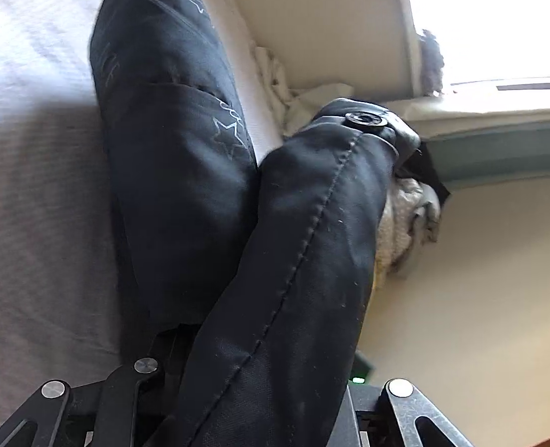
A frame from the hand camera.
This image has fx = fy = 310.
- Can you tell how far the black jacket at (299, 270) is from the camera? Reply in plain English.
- 8 cm from the camera.
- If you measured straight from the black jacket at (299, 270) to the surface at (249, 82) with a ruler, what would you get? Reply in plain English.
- Close to 74 cm.
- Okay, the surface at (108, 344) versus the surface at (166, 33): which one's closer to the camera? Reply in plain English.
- The surface at (166, 33), by the look of it.
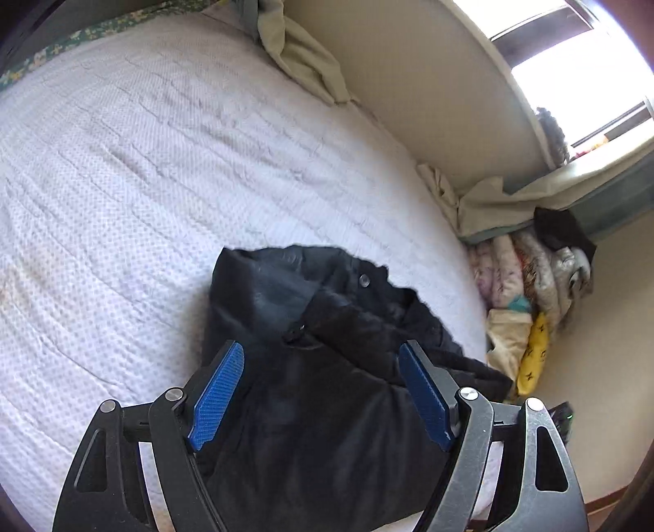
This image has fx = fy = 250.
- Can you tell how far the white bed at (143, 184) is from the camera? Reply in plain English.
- 21 cm from the camera.
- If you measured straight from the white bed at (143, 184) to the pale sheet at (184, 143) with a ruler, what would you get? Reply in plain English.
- Close to 9 cm.
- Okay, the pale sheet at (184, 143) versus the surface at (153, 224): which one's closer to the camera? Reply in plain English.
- The surface at (153, 224), by the look of it.
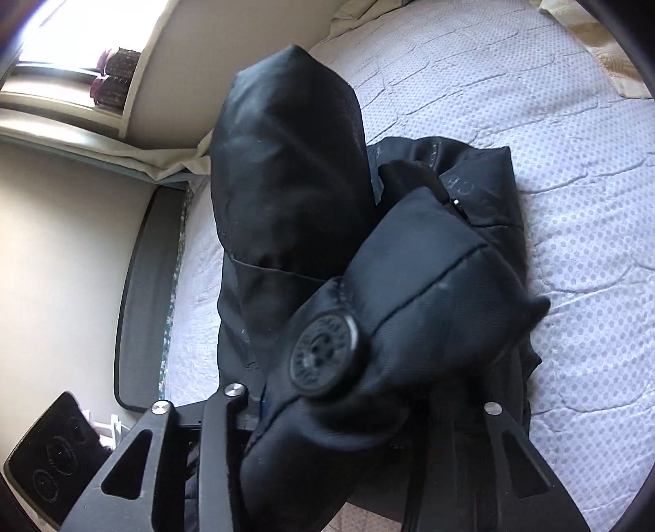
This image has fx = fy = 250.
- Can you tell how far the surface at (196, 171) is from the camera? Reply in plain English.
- 84 cm from the camera.
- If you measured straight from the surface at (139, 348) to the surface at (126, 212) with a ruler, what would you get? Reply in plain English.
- Close to 67 cm.
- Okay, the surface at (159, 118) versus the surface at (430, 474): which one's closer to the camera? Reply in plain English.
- The surface at (430, 474), by the look of it.
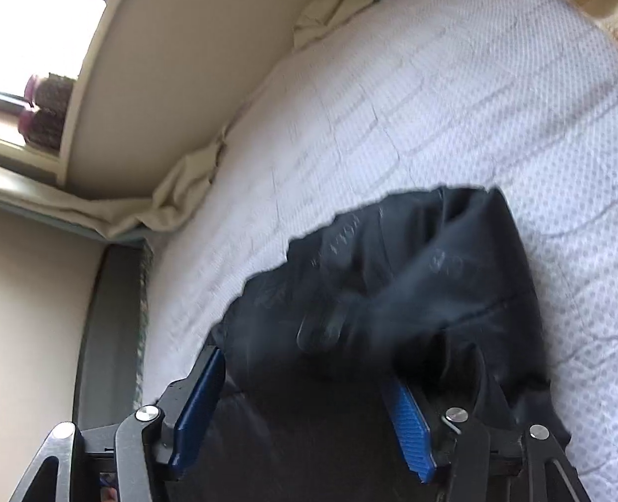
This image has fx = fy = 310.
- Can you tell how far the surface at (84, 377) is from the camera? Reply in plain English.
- 85 cm from the camera.
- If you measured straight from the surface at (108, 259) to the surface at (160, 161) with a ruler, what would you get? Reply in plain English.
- Close to 54 cm.
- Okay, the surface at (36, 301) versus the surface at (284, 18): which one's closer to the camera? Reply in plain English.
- The surface at (284, 18), by the look of it.
